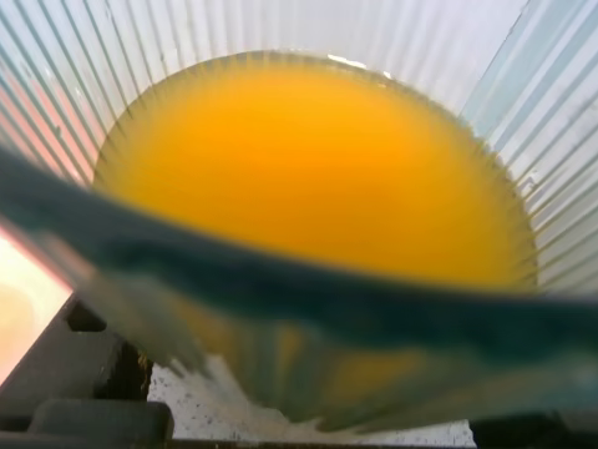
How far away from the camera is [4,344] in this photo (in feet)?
0.656

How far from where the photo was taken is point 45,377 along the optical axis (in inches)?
2.55

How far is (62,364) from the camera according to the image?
0.068m

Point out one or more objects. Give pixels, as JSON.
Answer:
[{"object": "liquid", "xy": [318, 168]}]

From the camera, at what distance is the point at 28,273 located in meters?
0.221

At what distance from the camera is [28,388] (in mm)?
63

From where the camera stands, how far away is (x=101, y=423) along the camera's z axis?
0.058 meters
